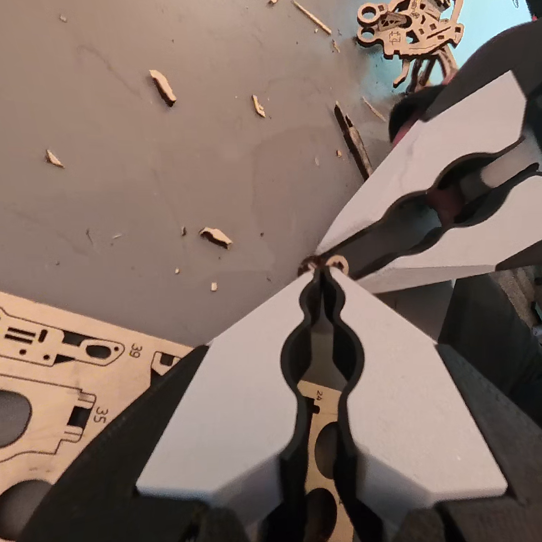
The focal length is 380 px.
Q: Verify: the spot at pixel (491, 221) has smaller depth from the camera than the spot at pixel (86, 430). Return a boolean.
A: False
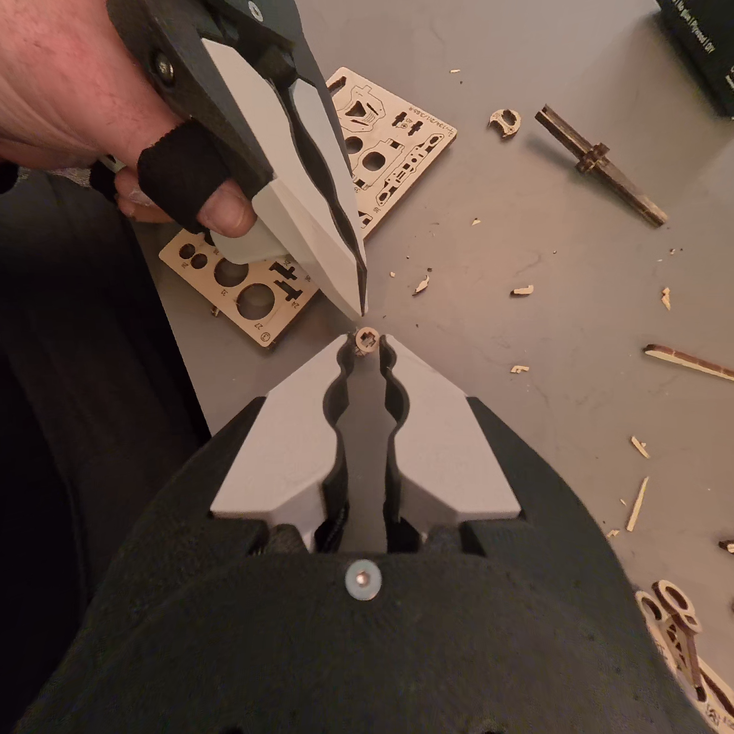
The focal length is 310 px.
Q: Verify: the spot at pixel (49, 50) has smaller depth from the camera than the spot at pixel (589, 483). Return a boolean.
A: True
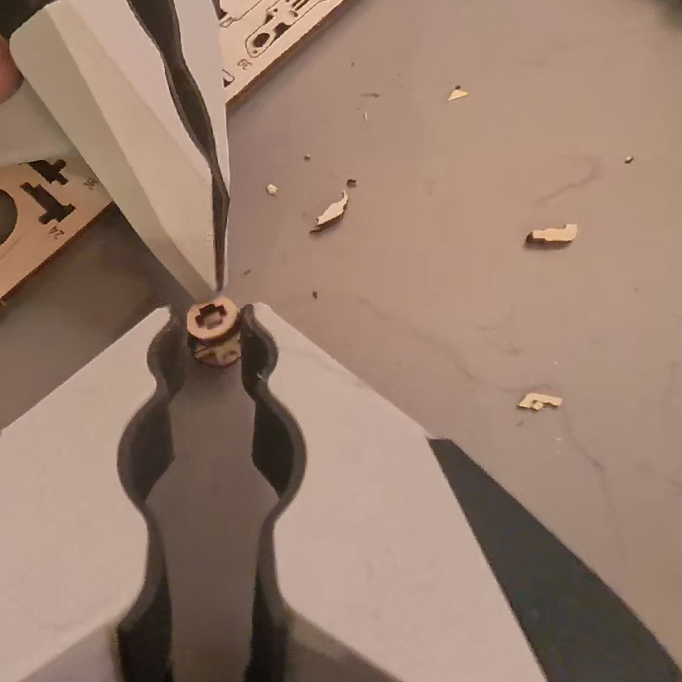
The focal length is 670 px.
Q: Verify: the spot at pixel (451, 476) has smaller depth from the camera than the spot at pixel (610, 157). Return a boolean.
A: True
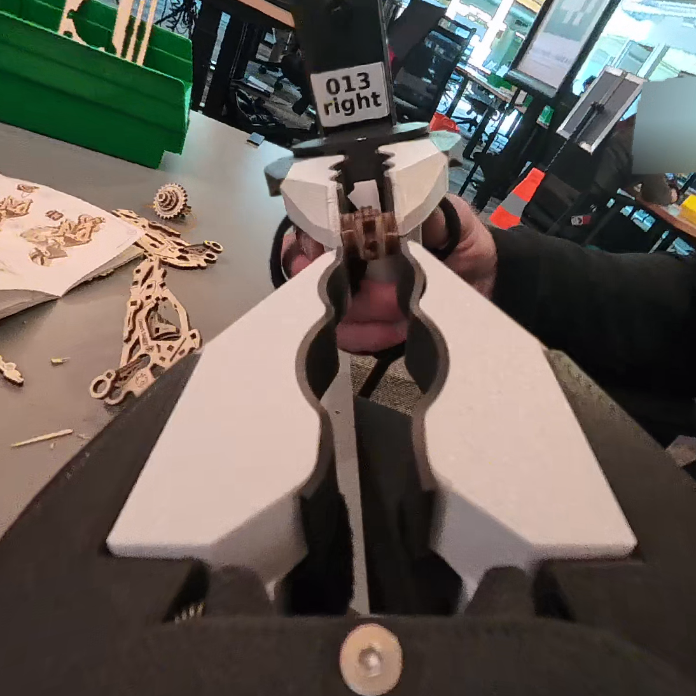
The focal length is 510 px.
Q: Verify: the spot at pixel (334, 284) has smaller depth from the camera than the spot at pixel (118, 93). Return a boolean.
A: True
